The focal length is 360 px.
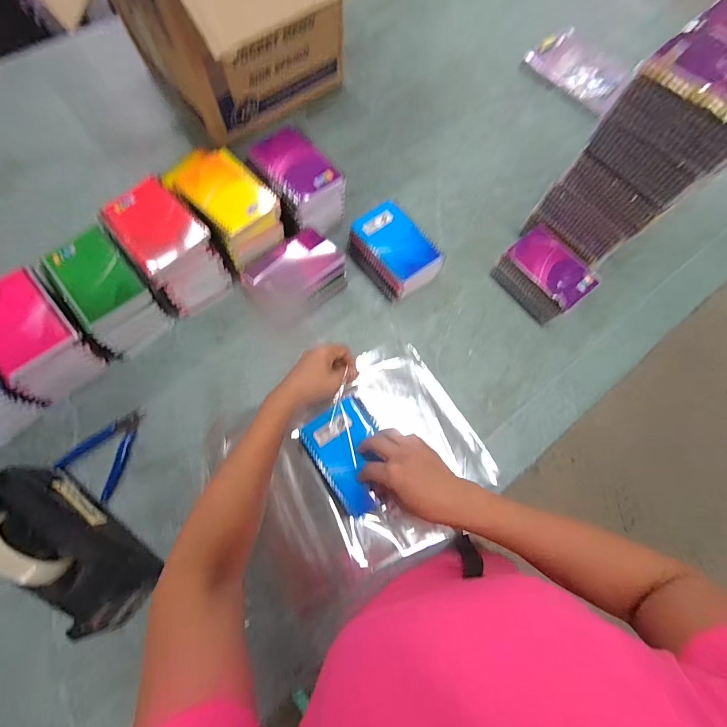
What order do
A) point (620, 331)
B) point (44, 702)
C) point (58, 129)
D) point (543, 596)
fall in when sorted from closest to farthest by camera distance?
point (543, 596)
point (44, 702)
point (620, 331)
point (58, 129)

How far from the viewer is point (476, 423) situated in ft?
1.706

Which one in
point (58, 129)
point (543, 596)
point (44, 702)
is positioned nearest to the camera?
point (543, 596)

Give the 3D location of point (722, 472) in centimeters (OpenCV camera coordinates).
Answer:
(150.4, 45.8, 148.8)

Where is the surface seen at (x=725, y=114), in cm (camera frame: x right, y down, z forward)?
(35.5, -24.4, 34.8)

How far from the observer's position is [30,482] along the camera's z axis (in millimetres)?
423

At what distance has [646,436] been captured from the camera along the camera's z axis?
1.595m

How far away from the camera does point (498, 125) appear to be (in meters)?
0.727

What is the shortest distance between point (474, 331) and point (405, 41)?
725mm

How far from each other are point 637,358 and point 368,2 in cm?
101.5

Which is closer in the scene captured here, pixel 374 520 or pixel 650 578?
pixel 650 578

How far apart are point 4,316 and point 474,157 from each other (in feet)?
2.582

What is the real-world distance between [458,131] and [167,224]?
0.592m

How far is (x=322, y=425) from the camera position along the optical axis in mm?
461

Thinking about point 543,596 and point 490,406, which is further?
point 490,406

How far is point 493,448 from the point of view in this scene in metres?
0.512

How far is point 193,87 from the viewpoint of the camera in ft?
1.923

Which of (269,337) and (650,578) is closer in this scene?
(650,578)

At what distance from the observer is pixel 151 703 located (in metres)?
0.231

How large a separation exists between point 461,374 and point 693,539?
178.3 cm

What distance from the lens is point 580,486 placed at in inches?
53.73

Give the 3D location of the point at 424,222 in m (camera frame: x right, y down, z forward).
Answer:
(0.108, -0.252, 0.635)

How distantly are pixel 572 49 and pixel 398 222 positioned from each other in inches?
25.56
